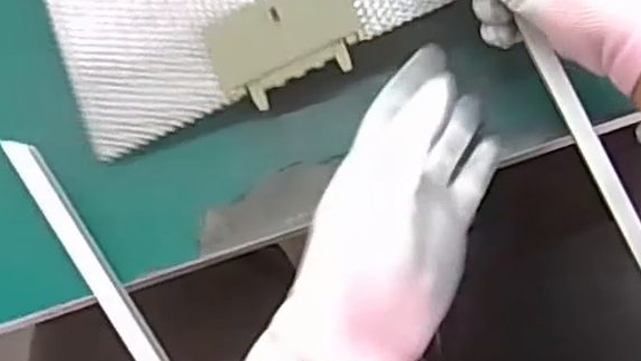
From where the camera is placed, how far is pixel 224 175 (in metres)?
0.475

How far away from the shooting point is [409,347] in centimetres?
35.6

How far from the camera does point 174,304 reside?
483mm

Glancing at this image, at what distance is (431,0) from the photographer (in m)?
0.433

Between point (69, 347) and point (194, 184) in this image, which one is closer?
point (194, 184)

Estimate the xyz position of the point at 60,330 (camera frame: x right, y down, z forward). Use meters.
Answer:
(-0.187, 0.108, 0.639)

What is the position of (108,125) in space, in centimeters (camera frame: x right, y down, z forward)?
(-11.8, -3.3, 48.0)

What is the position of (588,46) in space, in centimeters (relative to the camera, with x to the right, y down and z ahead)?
(13.3, -6.7, 38.2)

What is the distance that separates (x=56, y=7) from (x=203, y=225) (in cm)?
15.5

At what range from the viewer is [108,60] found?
0.482 meters

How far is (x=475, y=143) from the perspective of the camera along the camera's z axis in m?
0.442

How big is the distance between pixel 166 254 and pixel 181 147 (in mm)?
61

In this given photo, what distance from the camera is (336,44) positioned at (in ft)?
1.453

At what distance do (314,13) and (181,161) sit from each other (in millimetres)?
114

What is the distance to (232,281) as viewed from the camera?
18.98 inches

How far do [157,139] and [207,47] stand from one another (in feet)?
0.196

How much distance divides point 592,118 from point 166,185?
24.4cm

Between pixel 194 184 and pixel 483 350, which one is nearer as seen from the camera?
pixel 194 184

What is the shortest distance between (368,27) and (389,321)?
17.1cm

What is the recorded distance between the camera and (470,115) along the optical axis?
44.3 centimetres

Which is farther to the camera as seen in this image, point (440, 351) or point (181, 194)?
point (440, 351)
